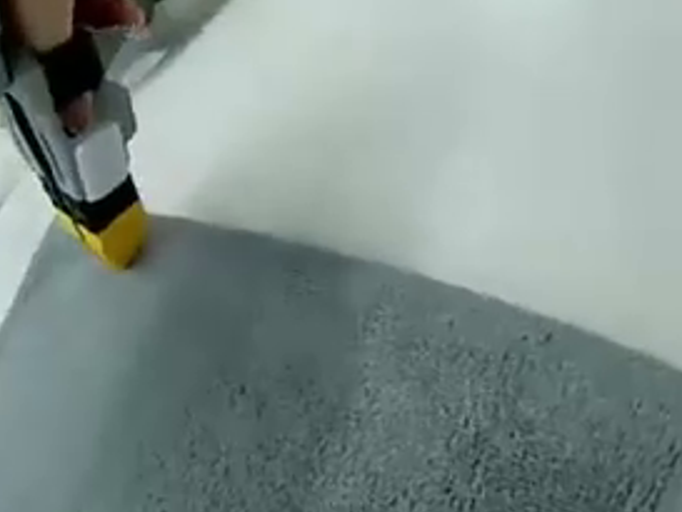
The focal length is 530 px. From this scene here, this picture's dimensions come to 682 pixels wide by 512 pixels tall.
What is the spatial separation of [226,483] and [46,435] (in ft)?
0.381

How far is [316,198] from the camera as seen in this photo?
0.220m

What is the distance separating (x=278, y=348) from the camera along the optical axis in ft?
0.536

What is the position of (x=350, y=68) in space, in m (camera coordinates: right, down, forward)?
(0.002, -0.106, 0.285)

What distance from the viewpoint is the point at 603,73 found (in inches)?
7.84

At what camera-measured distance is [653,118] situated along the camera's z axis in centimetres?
17.2

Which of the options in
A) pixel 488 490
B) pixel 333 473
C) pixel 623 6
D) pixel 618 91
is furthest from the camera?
pixel 623 6

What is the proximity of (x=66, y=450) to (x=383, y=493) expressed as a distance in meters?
0.146

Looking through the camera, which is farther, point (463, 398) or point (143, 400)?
point (143, 400)

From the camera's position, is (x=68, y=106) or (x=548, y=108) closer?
(x=68, y=106)

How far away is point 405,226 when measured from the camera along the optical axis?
18.8cm

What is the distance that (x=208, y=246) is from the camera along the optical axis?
21.7 centimetres

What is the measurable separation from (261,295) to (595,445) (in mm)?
119

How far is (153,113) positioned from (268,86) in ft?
0.412

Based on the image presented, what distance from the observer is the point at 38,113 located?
6.13 inches

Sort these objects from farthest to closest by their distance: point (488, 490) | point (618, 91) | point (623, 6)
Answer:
point (623, 6) > point (618, 91) > point (488, 490)

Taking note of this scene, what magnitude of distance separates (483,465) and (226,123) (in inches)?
10.12

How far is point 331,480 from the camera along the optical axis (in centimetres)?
12.9

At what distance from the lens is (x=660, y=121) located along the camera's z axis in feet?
0.556

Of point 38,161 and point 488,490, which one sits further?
point 38,161

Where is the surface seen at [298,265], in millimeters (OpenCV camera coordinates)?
(-15, 3, 181)

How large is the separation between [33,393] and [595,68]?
30.0cm

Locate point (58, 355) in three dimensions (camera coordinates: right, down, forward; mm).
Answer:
(-140, 41, 229)
